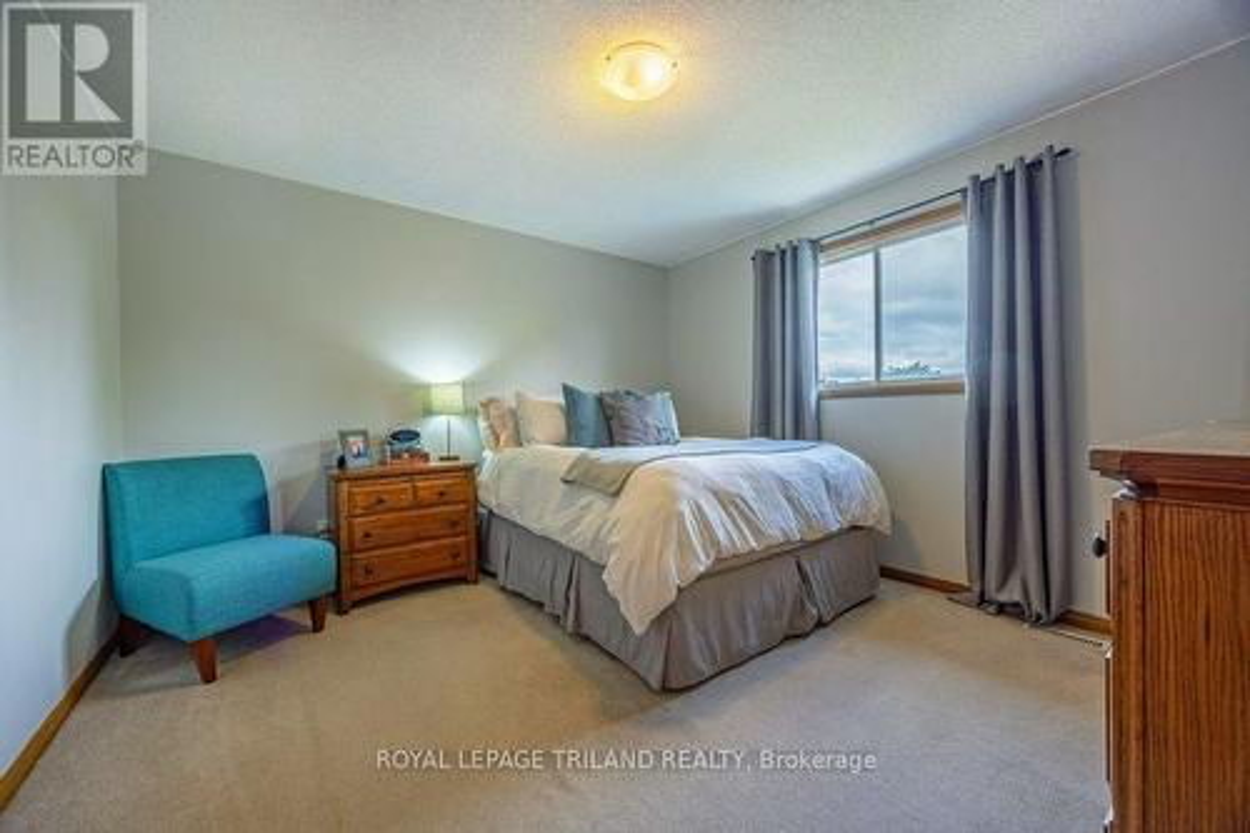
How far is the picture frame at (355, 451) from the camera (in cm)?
301.4
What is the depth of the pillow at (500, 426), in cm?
344.9
